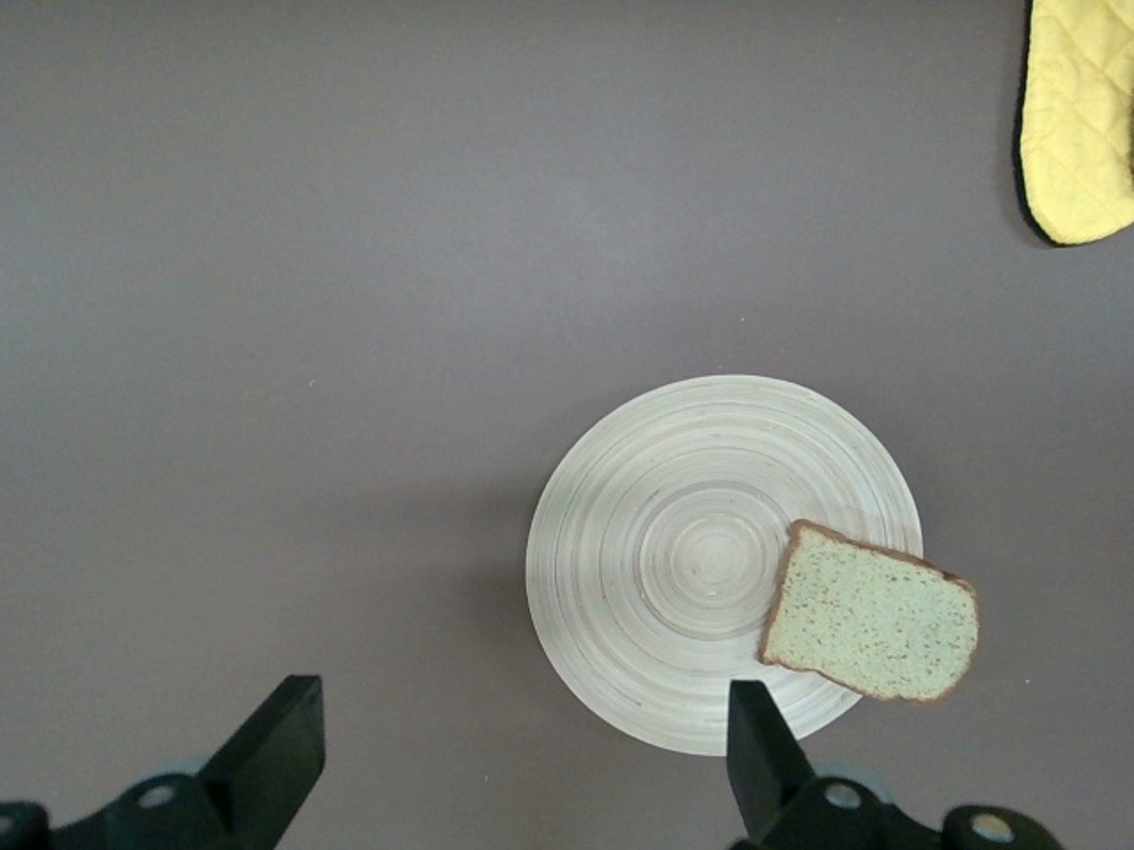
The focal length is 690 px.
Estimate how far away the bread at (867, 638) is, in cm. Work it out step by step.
Actual size ≈ 10.7 cm
Edges: (852, 688), (894, 551)
Apparent size = √((894 - 852)² + (688 - 551)²) = 143 px
Depth = focal length × actual size / apparent size = 690 × 10.7 / 143 = 51.6 cm
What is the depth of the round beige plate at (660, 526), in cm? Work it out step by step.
Actual size ≈ 29.6 cm
Edges: (639, 738), (791, 385)
Apparent size = √((791 - 639)² + (738 - 385)²) = 384 px
Depth = focal length × actual size / apparent size = 690 × 29.6 / 384 = 53.2 cm
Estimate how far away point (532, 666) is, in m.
0.56
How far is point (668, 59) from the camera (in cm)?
50.2
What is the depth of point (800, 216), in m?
0.52
